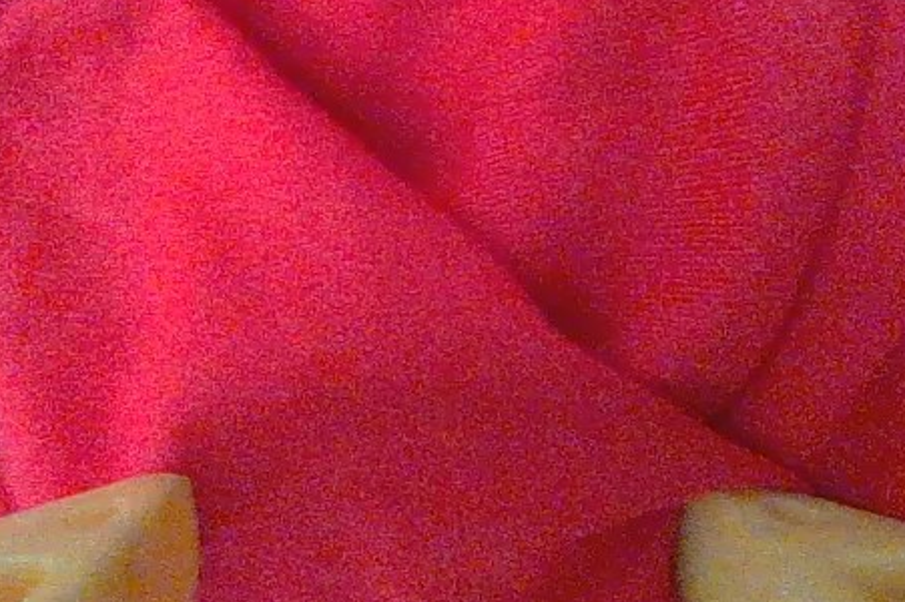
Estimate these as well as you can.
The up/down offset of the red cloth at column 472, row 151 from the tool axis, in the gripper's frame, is 0.042 meters up.
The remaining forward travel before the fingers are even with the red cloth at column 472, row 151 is 0.008 meters.
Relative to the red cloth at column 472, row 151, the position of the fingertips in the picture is lower.
